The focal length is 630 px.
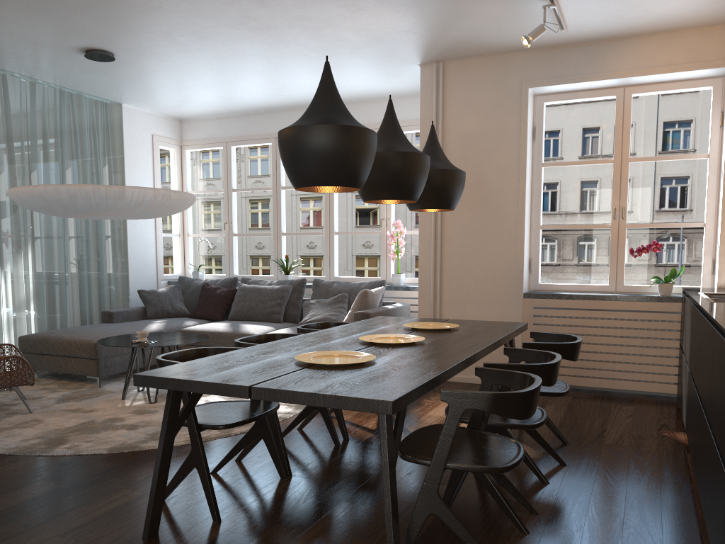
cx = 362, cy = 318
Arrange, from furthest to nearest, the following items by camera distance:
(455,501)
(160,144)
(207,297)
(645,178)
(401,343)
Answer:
(645,178), (160,144), (207,297), (401,343), (455,501)

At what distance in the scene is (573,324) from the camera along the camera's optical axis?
5150 mm

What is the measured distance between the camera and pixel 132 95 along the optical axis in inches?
258

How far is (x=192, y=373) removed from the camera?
96.4 inches

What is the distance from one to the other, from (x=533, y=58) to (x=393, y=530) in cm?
431

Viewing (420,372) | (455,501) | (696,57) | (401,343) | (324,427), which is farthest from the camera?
(696,57)

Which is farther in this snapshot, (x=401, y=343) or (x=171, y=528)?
(x=401, y=343)

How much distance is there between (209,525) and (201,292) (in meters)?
4.59

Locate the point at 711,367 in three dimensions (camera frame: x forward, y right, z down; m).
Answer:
(2.56, 1.43, 0.20)

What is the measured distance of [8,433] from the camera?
3.99 meters

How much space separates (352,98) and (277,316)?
246 cm

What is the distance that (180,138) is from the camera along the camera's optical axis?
7.79 m

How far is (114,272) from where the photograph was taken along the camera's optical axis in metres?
6.90

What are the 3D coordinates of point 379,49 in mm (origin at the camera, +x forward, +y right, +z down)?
(5084, 135, -2185)

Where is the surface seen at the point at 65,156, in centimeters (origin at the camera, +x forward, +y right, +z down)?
(626, -297, -163)

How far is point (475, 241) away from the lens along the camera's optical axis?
543 cm

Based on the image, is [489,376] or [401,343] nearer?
[489,376]

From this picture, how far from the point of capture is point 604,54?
16.0 ft

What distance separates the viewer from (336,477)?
10.6ft

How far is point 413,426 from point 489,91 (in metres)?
2.93

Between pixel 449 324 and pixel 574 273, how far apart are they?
2070 inches

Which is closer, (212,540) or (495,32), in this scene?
(212,540)

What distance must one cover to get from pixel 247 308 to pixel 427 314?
79.0 inches
